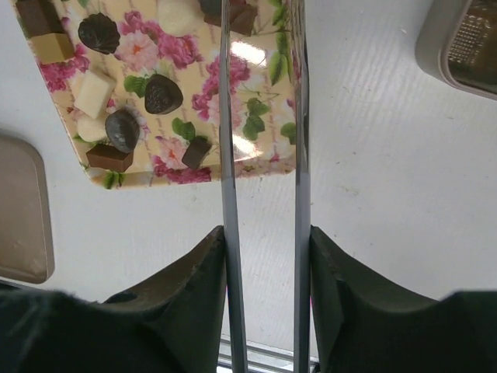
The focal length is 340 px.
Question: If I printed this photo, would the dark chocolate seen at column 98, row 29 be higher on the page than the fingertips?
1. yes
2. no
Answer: 1. yes

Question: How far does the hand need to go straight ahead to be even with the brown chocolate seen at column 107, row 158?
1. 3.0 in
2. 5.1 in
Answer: 2. 5.1 in

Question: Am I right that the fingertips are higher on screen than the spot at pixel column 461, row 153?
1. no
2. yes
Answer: 1. no

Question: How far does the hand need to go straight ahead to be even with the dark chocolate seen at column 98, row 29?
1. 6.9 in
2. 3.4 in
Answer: 1. 6.9 in

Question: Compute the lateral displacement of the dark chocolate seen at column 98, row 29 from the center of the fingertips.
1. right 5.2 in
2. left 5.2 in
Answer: 2. left 5.2 in

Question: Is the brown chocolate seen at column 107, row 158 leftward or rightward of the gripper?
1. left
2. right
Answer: 1. left

